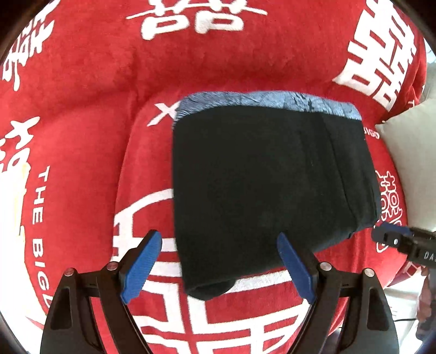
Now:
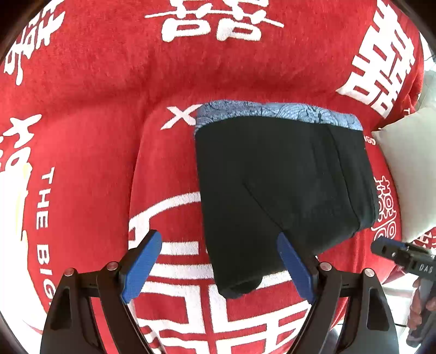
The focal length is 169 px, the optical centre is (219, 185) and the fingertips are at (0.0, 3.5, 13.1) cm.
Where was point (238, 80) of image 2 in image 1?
[225, 73]
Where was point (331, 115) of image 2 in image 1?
[324, 103]
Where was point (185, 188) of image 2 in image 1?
[167, 183]
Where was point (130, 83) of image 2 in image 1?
[118, 83]
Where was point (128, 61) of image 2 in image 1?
[114, 62]
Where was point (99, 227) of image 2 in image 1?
[87, 222]
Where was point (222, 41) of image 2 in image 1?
[203, 33]
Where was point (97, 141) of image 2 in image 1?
[88, 141]
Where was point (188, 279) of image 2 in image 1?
[167, 277]
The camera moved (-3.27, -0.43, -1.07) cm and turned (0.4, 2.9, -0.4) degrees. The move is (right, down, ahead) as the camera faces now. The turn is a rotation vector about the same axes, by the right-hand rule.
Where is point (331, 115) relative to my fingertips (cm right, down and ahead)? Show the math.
In image 1: (324, 103)
Lens distortion: too large to triangulate
Depth by eye ≈ 18.9 cm
Right of the camera ≈ 16.3 cm
Down from the camera ≈ -10.2 cm
Offset = (right, down, depth) - fingertips = (16.3, -10.2, 18.9) - (0.0, 3.5, 13.1) = (16.3, -13.7, 5.8) cm
Between the fingers? no
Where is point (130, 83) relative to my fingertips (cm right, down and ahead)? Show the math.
In image 1: (118, 83)
Lens distortion: too large to triangulate
Depth by eye ≈ 20.3 cm
Right of the camera ≈ -14.0 cm
Down from the camera ≈ -16.2 cm
Offset = (right, down, depth) - fingertips = (-14.0, -16.2, 20.3) - (0.0, 3.5, 13.1) = (-14.0, -19.7, 7.2) cm
Between the fingers? no
